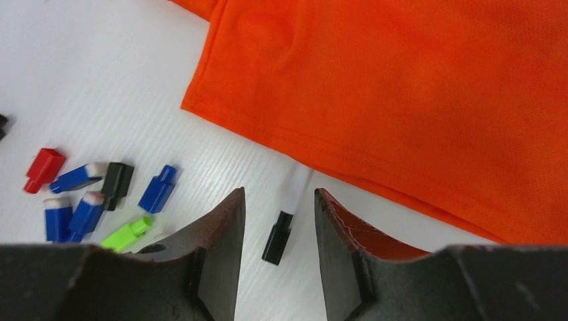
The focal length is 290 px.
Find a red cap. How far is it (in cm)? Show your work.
Location: (46, 166)
Edges: (30, 193), (56, 150)
Size in the image = √((56 − 30)² + (193 − 150)²) = 50 px
Actual size ≈ 3.5 cm
Distance = focal length × actual size ÷ size in the image = 290 × 3.5 ÷ 50 = 20.3 cm
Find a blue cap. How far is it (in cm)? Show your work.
Location: (160, 186)
Edges: (147, 211), (172, 166)
Size in the image = √((172 − 147)² + (211 − 166)²) = 51 px
Actual size ≈ 3.4 cm
Distance = focal length × actual size ÷ size in the image = 290 × 3.4 ÷ 51 = 19.3 cm
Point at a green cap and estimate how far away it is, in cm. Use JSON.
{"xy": [130, 232], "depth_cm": 19.4}
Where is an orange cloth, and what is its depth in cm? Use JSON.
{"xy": [405, 91], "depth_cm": 17.0}
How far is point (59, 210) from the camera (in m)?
0.201
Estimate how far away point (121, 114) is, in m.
0.209
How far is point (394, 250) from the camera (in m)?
0.071
